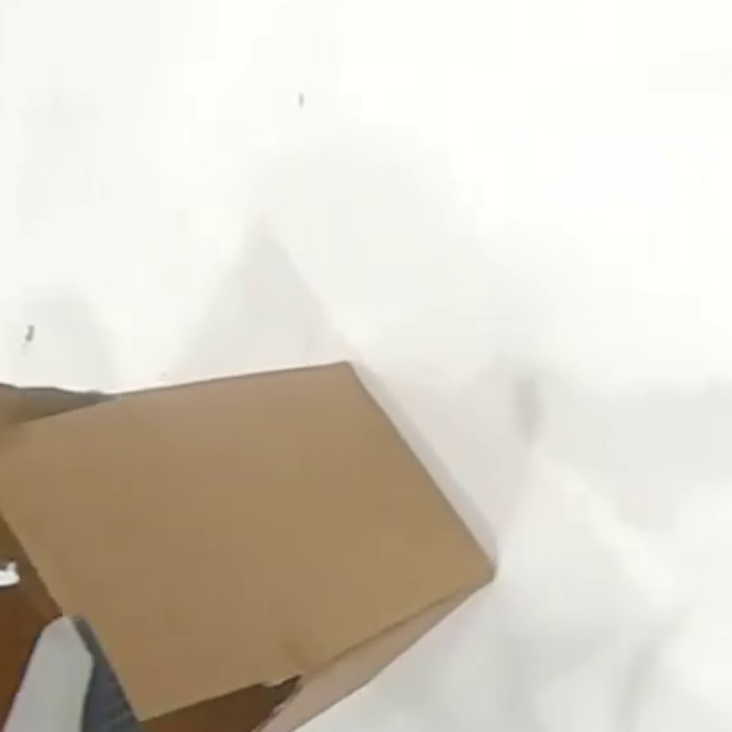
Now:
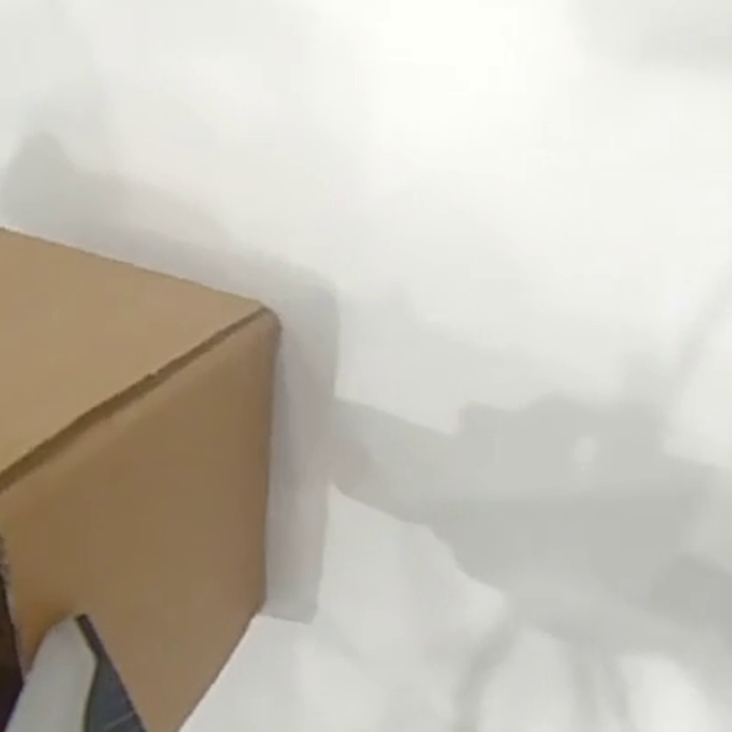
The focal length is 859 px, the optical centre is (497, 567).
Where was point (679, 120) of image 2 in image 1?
[603, 498]
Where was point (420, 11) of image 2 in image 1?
[478, 412]
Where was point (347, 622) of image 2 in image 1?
[386, 723]
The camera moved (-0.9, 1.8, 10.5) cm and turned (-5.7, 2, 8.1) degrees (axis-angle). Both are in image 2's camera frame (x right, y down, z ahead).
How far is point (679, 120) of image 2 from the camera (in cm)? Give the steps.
In image 1: (603, 498)
Lens distortion: small
Without the rotation = (603, 498) rotated by (5.7, -2, -8.1) degrees = (557, 399)
Disparity in y = 399 − 120 = 279 px
Pixels from centre = 399 − 567 = -168 px
Depth = (focal length × move down − pixels from centre × move ahead) / disparity = (859 × 1.8 − (-168) × 10.5) / 279 = (1546.2 − (-1764)) / 279 = 3310.2 / 279 = 11.9 cm
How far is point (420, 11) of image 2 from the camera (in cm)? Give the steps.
In image 1: (478, 412)
Lens distortion: too large to triangulate
Estimated depth ≈ 12.2 cm
